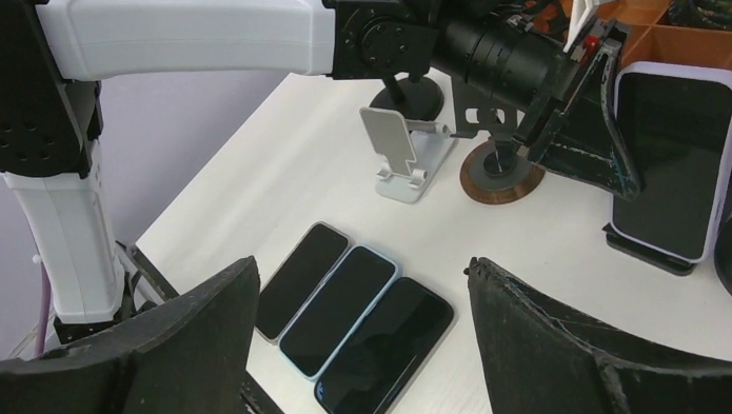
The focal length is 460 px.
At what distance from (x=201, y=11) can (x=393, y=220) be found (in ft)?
1.028

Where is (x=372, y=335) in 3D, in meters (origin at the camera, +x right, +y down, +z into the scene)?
(0.006, 0.127, 0.449)

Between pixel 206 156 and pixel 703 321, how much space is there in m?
0.794

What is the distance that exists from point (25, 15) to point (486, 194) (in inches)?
16.13

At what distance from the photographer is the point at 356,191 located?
593mm

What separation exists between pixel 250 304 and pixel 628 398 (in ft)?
0.338

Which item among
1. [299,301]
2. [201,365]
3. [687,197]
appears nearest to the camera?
[201,365]

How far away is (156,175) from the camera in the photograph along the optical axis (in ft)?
2.683

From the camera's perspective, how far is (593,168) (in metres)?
0.343

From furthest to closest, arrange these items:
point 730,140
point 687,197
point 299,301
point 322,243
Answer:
point 322,243
point 299,301
point 687,197
point 730,140

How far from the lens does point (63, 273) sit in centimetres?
40.8

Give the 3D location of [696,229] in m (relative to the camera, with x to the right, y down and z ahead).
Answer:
(0.235, 0.016, 0.320)

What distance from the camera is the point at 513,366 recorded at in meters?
0.102

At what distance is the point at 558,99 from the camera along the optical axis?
31.3cm

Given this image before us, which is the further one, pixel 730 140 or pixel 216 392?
pixel 730 140

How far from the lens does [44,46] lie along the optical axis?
0.277 metres

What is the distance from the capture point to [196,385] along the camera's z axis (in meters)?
0.093

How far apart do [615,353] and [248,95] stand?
89.1cm

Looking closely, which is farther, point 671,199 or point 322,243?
point 322,243

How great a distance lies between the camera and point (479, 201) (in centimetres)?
49.6

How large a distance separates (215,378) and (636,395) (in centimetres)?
8.5

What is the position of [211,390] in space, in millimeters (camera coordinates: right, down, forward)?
(-35, 41, 101)

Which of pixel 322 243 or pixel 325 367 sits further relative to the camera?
pixel 322 243
